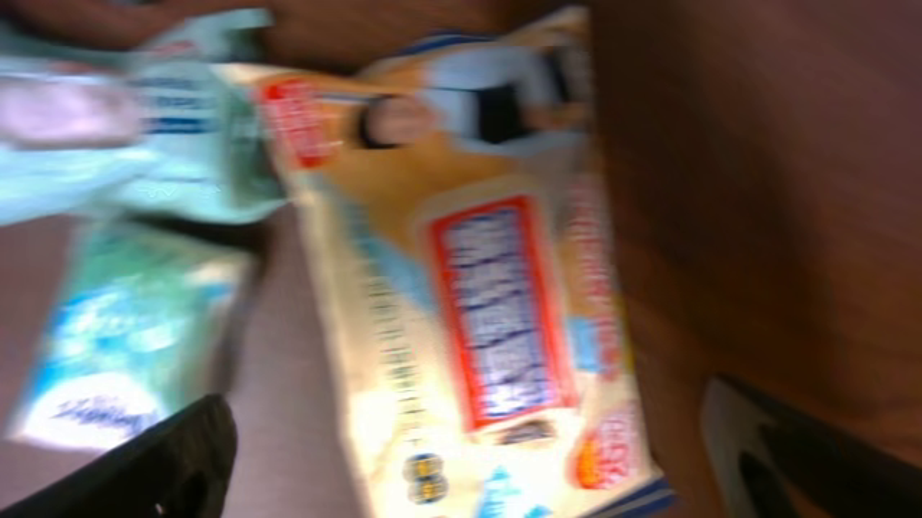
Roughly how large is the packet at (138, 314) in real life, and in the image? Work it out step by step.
Physical size ≈ 7.3 cm
Opposite edges: (98, 449), (163, 231)
Apparent size = √((163 - 98)² + (449 - 231)²) = 227 px
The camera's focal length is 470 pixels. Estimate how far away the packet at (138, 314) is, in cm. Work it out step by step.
Depth = focal length × physical size / apparent size = 470 × 7.3 / 227 = 15.1 cm
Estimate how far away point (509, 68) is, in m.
0.157
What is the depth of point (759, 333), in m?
0.241
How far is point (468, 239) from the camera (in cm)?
15.6
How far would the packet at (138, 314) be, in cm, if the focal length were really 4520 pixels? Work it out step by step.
Depth = focal length × physical size / apparent size = 4520 × 7.3 / 227 = 145.4 cm
